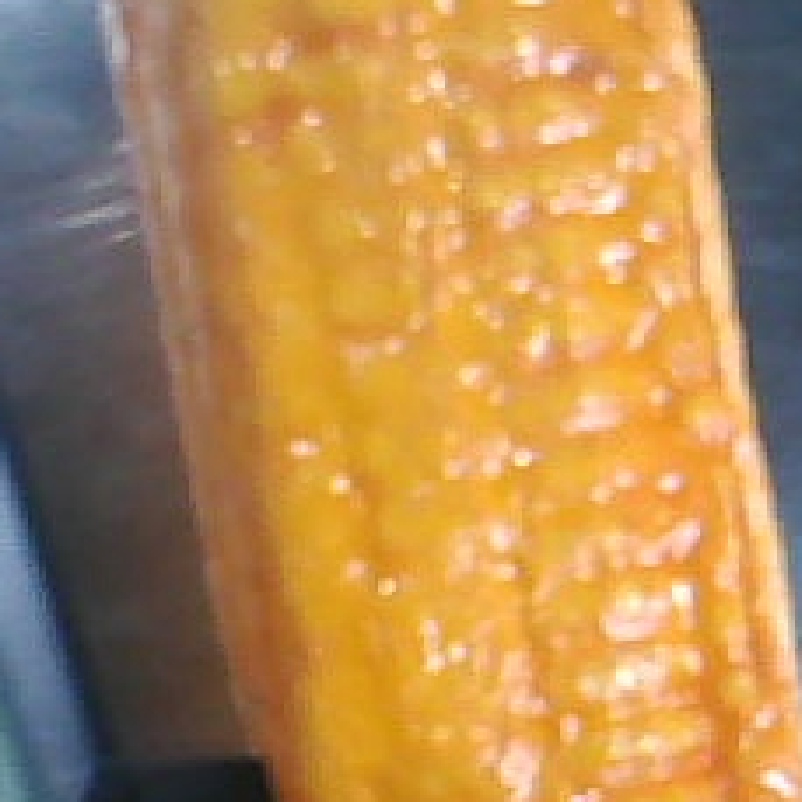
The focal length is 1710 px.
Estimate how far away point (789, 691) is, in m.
0.100
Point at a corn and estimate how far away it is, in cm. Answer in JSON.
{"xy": [495, 527], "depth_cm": 9.4}
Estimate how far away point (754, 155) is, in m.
0.199
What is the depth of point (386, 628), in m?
0.094
